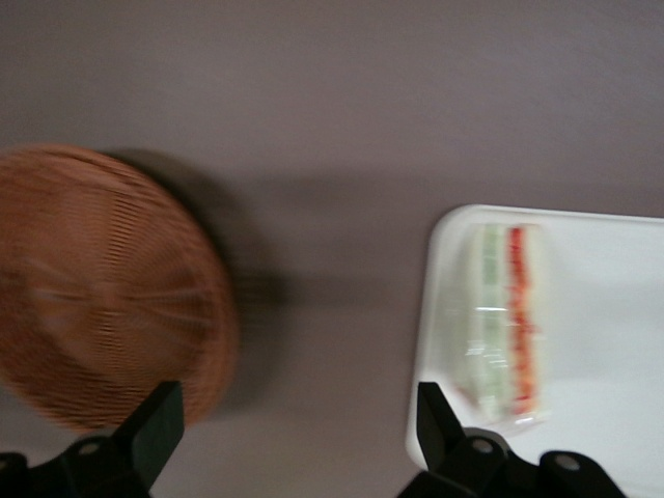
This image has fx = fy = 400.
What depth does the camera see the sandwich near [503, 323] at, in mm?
I'd say 337 mm.
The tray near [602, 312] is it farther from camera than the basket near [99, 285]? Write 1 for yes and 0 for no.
0
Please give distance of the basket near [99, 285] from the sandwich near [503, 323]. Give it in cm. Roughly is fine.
Best guess: 39 cm.
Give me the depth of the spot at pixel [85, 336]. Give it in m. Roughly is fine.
Depth: 0.43 m.
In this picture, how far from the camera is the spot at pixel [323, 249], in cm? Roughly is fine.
I'd say 36 cm.
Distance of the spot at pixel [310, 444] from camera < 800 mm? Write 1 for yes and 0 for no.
1
